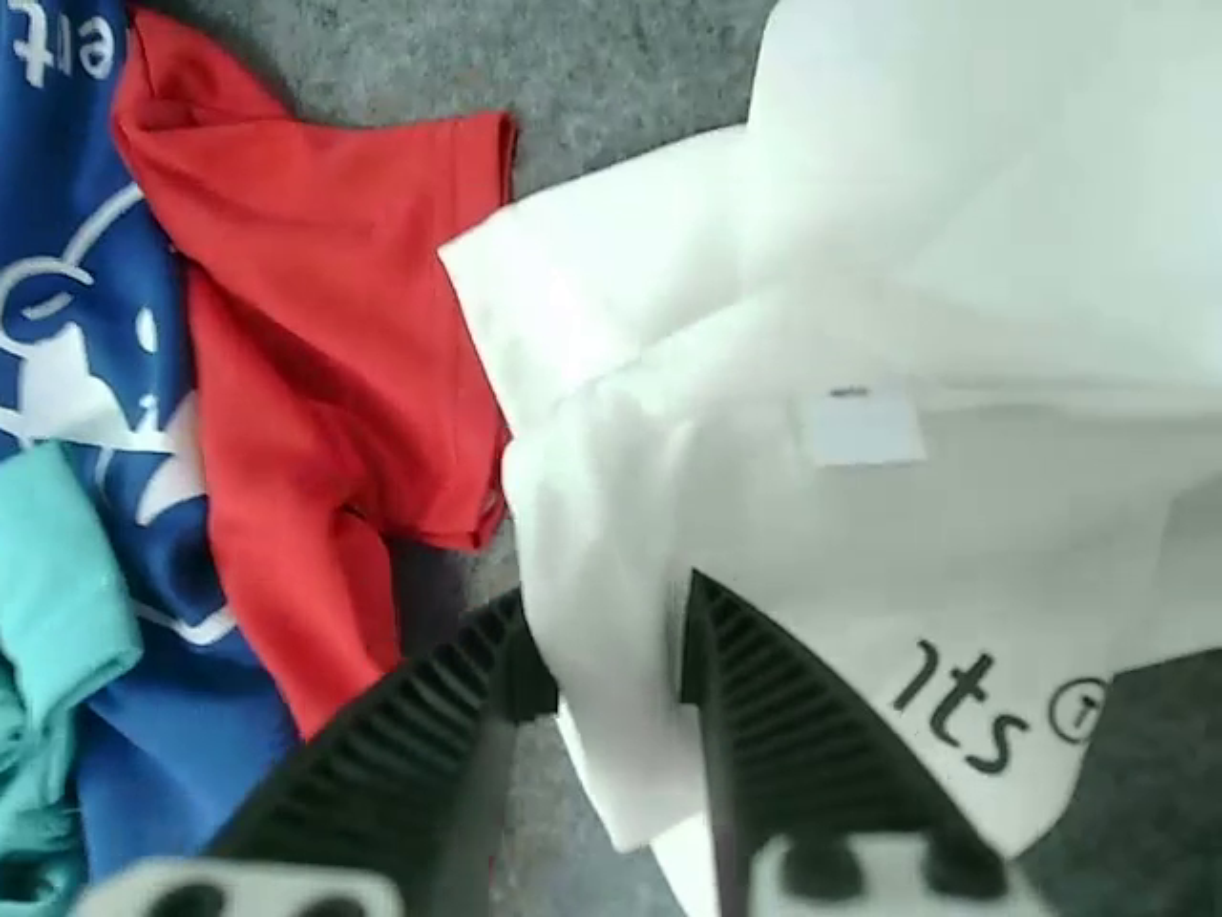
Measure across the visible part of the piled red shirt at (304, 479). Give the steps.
Real size: about 14.0 cm
Edge pixels: (298, 722), (313, 126)
Size in pixels = sqrt((313 - 298)^2 + (722 - 126)^2) = 596 px
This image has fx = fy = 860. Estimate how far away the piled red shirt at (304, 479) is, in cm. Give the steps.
Distance = focal length * real size / size in pixels = 860 * 14.0 / 596 = 20.2 cm
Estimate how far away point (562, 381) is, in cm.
18.6
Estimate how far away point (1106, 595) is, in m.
0.15
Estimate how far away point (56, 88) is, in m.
0.21
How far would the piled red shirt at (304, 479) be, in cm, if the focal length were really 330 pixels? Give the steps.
Distance = focal length * real size / size in pixels = 330 * 14.0 / 596 = 7.8 cm
